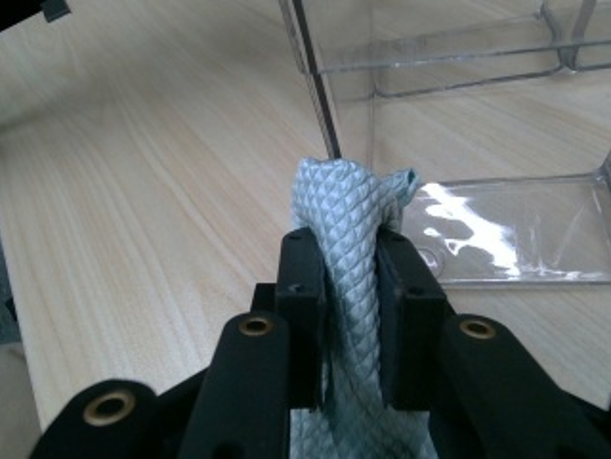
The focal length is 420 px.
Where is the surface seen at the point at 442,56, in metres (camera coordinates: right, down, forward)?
(0.065, -0.082, 0.197)

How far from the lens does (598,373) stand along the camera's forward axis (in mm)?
112

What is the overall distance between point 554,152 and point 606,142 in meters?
0.018

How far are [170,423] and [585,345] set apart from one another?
113 mm

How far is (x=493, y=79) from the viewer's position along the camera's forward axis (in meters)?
0.187

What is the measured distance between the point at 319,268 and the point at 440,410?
0.033 meters

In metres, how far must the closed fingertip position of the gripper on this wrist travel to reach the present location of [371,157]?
0.076

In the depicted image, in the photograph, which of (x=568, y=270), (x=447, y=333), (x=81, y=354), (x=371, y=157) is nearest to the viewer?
(x=447, y=333)

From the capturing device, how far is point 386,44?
0.220 meters

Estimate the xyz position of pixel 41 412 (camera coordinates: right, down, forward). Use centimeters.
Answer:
(-9.2, 6.3, 14.1)

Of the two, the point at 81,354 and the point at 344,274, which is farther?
the point at 81,354

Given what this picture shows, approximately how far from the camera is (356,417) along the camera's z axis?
82mm

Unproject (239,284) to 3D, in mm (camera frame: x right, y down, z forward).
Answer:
(-24, 20, 154)

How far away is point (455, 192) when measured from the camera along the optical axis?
15.6 cm

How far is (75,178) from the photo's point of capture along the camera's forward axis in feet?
0.698

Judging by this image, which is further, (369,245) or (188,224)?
(188,224)

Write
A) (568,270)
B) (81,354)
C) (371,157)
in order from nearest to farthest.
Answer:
(568,270)
(81,354)
(371,157)

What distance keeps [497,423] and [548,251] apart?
0.103 meters

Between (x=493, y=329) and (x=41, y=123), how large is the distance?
11.07 inches

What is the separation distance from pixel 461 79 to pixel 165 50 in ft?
0.620

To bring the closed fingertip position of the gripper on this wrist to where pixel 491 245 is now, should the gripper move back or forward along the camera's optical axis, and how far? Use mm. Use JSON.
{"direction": "forward", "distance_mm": 28}

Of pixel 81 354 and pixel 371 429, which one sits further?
pixel 81 354

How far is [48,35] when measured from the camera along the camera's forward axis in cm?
33.0

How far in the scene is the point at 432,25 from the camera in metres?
0.221

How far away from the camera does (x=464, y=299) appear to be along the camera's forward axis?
0.132 metres

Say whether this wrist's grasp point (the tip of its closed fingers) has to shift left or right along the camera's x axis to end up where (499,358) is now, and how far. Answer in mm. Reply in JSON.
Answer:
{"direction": "right", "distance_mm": 20}

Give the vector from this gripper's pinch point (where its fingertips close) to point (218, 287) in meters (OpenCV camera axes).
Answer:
(-0.040, 0.015, 0.042)
